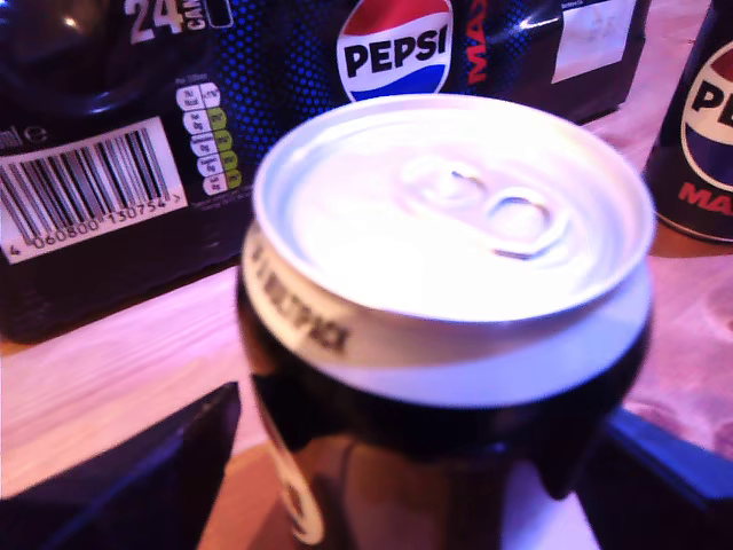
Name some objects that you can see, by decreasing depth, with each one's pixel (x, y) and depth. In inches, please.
1. black soda can multipack: [688, 170], 9.1 in
2. black soda can multipack: [134, 134], 7.0 in

